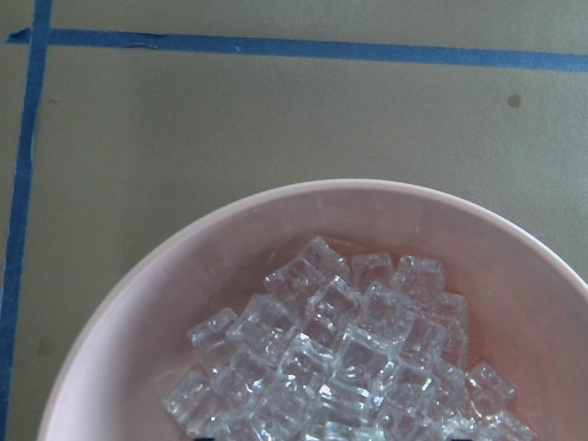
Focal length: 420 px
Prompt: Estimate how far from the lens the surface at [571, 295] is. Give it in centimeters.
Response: About 14.3 cm from the camera.

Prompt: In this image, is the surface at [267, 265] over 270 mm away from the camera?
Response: no

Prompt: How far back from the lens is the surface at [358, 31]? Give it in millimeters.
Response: It's roughly 250 mm from the lens.

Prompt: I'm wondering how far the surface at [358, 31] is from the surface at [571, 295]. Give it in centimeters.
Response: My estimate is 18.2 cm.

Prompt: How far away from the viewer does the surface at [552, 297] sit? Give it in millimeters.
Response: Looks like 150 mm.

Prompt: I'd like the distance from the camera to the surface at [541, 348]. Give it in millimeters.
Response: Roughly 169 mm from the viewpoint.

